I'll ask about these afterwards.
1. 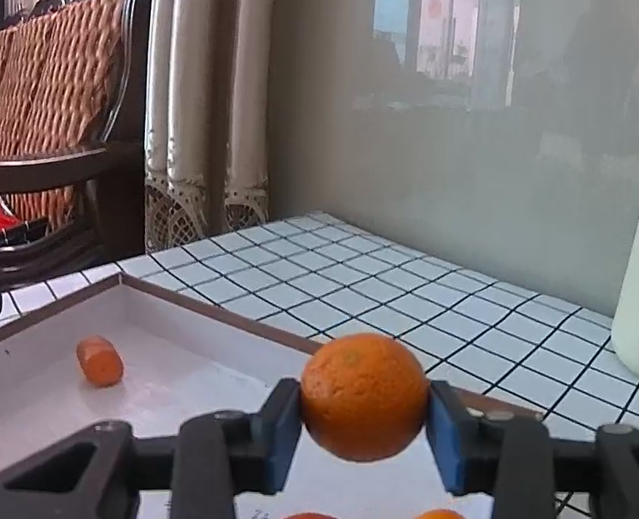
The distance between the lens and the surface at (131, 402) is 34 centimeters.
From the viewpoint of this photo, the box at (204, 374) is 37 centimeters away.
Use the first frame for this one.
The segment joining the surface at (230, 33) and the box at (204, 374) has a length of 51 centimeters.
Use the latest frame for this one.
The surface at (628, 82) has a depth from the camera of 43 centimeters.
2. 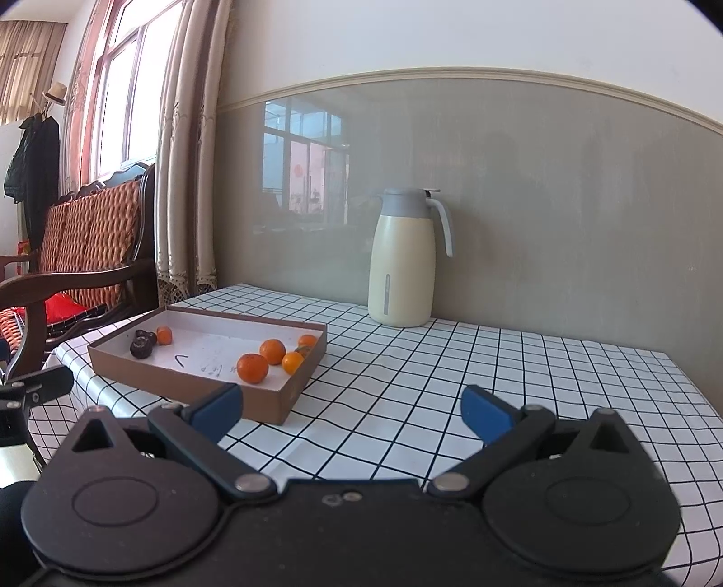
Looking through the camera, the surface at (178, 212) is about 84 centimeters away.
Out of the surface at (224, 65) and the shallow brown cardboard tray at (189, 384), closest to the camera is the shallow brown cardboard tray at (189, 384).
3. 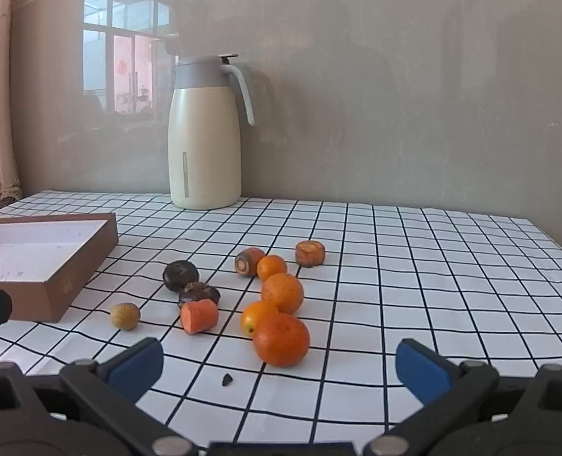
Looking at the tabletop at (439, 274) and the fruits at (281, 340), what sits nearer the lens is the fruits.
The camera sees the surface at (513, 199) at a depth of 63 centimeters.
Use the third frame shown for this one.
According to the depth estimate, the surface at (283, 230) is 55 centimeters from the camera.
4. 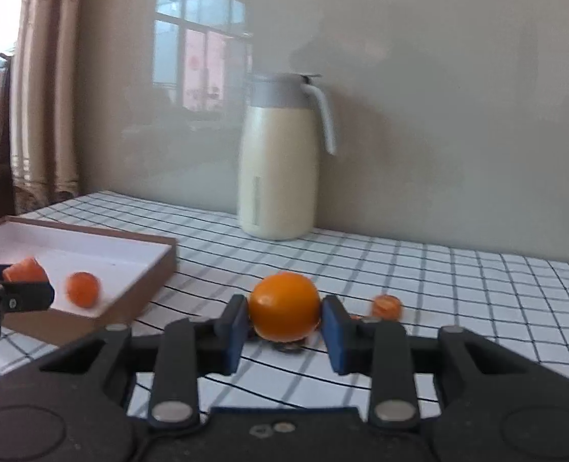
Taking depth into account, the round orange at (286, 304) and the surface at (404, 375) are 7 centimeters apart.
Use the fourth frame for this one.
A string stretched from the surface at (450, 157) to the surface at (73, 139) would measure 88 centimeters.
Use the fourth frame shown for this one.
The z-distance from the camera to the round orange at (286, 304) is 14 centimeters.
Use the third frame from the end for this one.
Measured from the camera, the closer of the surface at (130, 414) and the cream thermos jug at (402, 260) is the surface at (130, 414).
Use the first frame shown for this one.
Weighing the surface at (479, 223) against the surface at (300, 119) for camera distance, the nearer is the surface at (479, 223).
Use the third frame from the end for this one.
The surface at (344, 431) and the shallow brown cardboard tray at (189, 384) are 19 centimeters apart.
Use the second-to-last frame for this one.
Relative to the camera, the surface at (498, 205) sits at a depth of 64 centimeters.
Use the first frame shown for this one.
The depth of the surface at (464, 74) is 56 centimeters.
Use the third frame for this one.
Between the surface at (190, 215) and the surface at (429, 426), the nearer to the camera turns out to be the surface at (429, 426).
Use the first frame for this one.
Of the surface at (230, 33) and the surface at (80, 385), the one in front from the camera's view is the surface at (80, 385).
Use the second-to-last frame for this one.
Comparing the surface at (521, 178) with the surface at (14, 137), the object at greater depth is the surface at (14, 137).
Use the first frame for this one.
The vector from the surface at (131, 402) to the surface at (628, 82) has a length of 50 centimeters.
